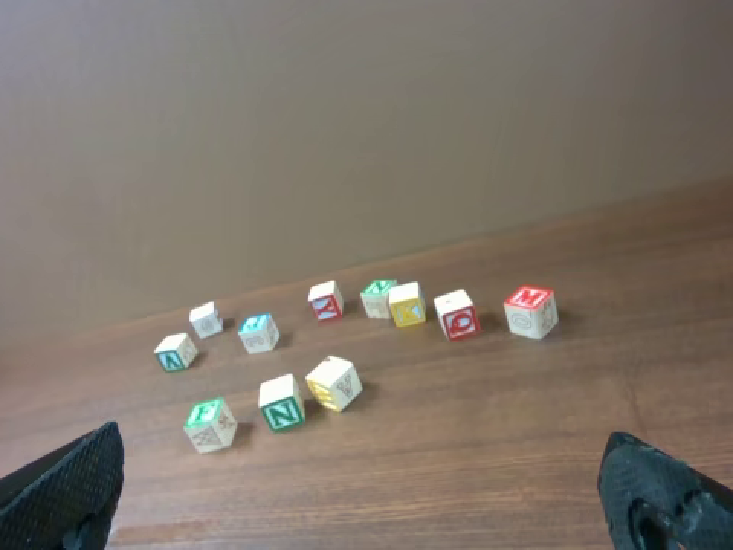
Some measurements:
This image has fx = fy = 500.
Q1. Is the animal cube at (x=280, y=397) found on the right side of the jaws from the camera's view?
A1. no

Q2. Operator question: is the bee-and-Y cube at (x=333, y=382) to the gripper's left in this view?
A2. yes

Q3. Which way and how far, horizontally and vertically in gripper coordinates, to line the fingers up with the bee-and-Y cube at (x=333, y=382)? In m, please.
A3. left by 0.024 m / down by 0.173 m

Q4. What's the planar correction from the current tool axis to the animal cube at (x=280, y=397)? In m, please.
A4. left by 0.067 m / down by 0.186 m

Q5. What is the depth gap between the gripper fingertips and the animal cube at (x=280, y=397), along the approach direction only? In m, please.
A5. 0.249 m

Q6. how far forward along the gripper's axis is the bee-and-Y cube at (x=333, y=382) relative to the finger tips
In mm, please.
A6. 253 mm

